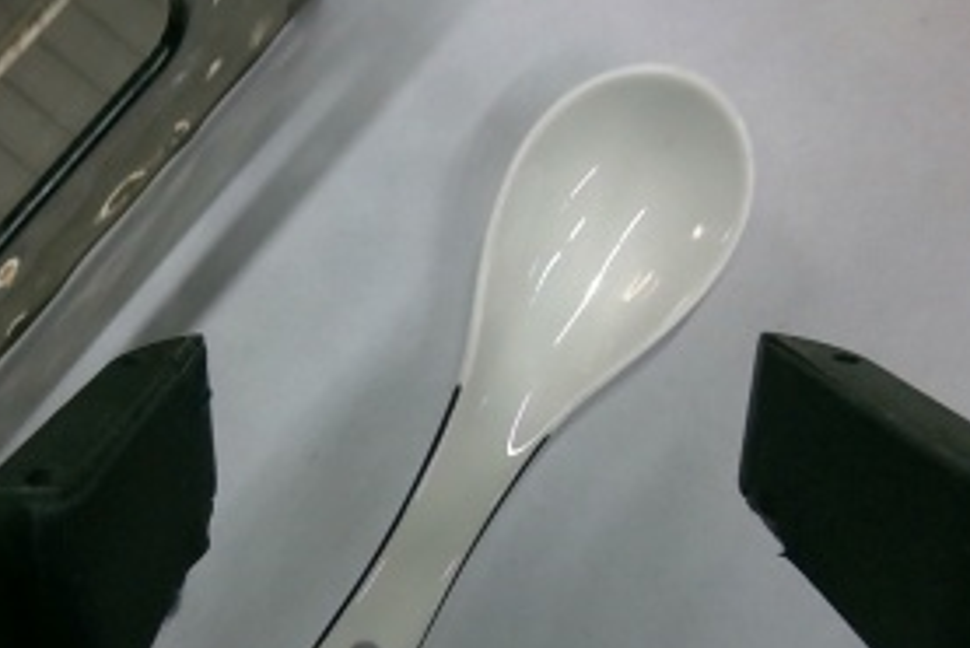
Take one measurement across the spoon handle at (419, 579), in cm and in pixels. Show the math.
True size ~ 1.5 cm
Endpoints: (377, 555), (444, 594)
Size in the image = sqrt((444 - 377)**2 + (594 - 555)**2) = 78 px
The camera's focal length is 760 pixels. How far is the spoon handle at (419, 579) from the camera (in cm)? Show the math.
Depth = focal length * true size / size in the image = 760 * 1.5 / 78 = 14.6 cm
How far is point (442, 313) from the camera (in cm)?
14.8
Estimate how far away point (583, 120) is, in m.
0.135
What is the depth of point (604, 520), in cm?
14.5
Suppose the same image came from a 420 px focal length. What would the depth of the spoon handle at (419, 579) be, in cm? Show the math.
Depth = focal length * true size / size in the image = 420 * 1.5 / 78 = 8.1 cm
